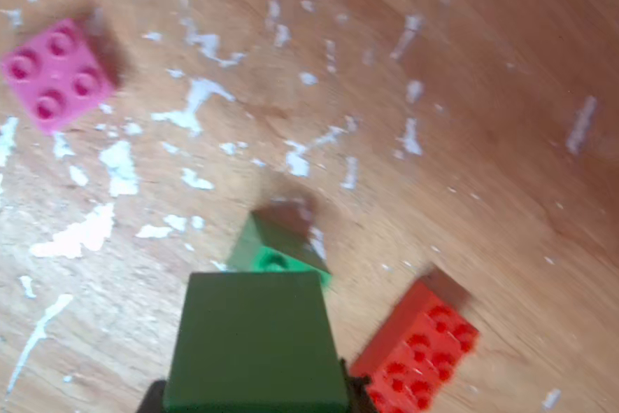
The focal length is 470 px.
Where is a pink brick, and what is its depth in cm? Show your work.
Position in the image: (58, 81)
Edges: (19, 100), (93, 54)
Apparent size = sqrt((93 - 19)^2 + (100 - 54)^2) = 87 px
Real size ≈ 3.2 cm
Depth = focal length * real size / apparent size = 470 * 3.2 / 87 = 17.3 cm
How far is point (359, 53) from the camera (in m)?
0.212
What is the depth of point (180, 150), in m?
0.207
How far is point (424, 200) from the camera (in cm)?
22.7
